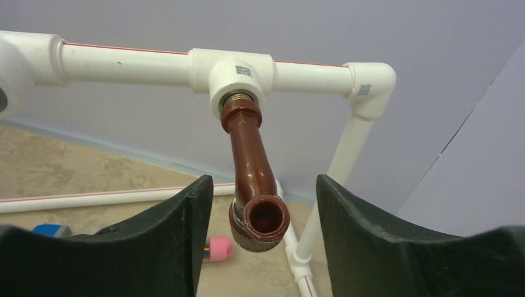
Question: To come at the QR sticker near (365, 86) from its side facing the gripper, should you approach it from its left or right, in the camera's view?
Answer: left

Question: Quick one, camera's view: which side of the QR sticker near (365, 86) is farther from the gripper, left or right?
Answer: right

